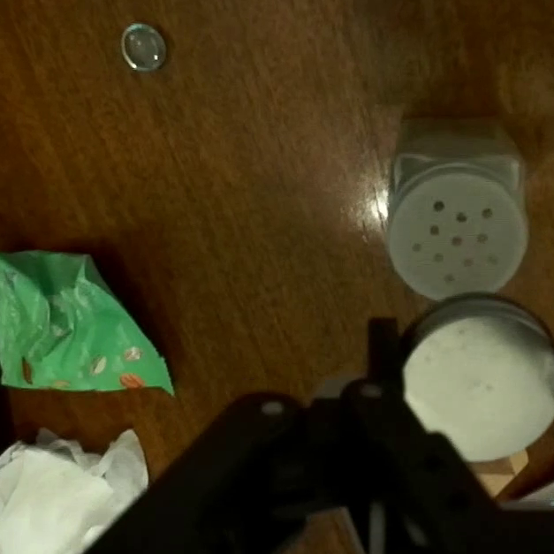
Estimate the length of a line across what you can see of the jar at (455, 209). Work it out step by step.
Physical size ≈ 3.8 cm
Edge pixels: (387, 209), (525, 209)
Size in pixels = 525 − 387 = 138 px
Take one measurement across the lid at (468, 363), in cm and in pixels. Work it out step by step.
Physical size ≈ 4.3 cm
Edge pixels: (418, 323), (548, 427)
Size in pixels = √((548 − 418)² + (427 − 323)²) = 166 px
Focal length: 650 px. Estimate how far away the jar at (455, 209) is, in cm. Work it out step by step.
Depth = focal length × physical size ÷ size in pixels = 650 × 3.8 ÷ 138 = 17.9 cm
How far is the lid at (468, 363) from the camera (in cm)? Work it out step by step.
Depth = focal length × physical size ÷ size in pixels = 650 × 4.3 ÷ 166 = 16.8 cm
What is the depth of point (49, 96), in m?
0.286
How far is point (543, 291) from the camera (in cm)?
29.8
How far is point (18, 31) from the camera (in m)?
0.276
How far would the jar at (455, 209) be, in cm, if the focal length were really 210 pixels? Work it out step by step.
Depth = focal length × physical size ÷ size in pixels = 210 × 3.8 ÷ 138 = 5.8 cm
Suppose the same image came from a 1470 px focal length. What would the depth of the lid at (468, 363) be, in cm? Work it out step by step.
Depth = focal length × physical size ÷ size in pixels = 1470 × 4.3 ÷ 166 = 38.1 cm
